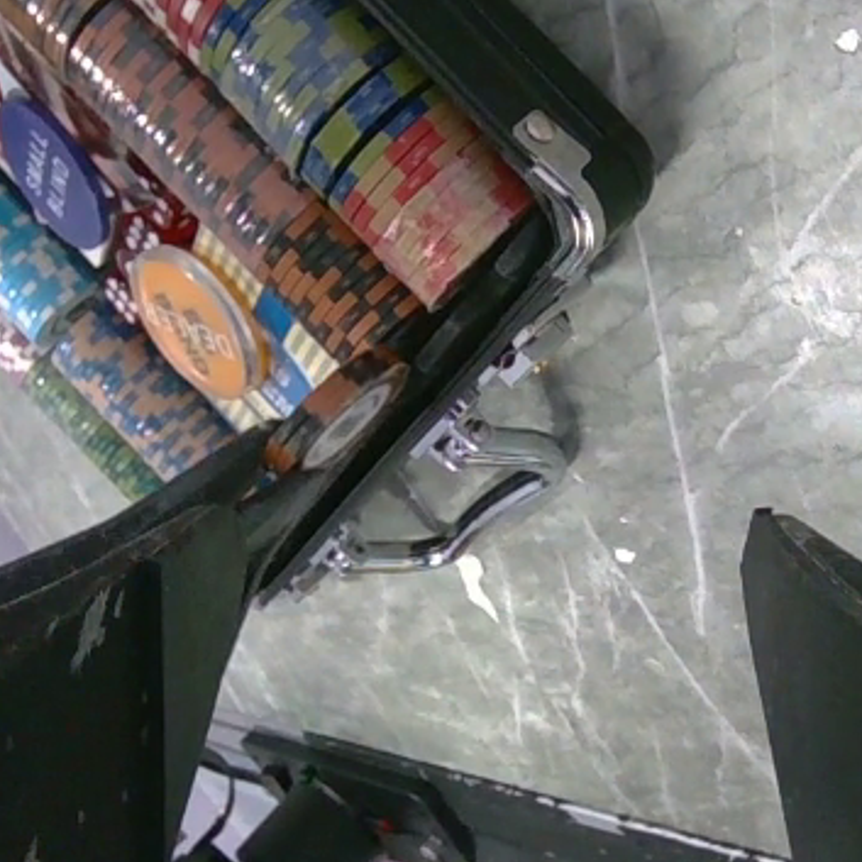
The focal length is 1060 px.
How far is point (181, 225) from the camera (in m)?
0.309
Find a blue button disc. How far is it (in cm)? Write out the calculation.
Location: (54, 181)
Edge pixels: (7, 99), (106, 253)
Size in pixels = sqrt((106 - 7)^2 + (253 - 99)^2) = 183 px
Real size: about 5.0 cm
Distance from the camera = focal length * real size / size in pixels = 1060 * 5.0 / 183 = 29.0 cm
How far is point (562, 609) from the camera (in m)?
0.354
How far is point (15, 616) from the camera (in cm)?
9.9
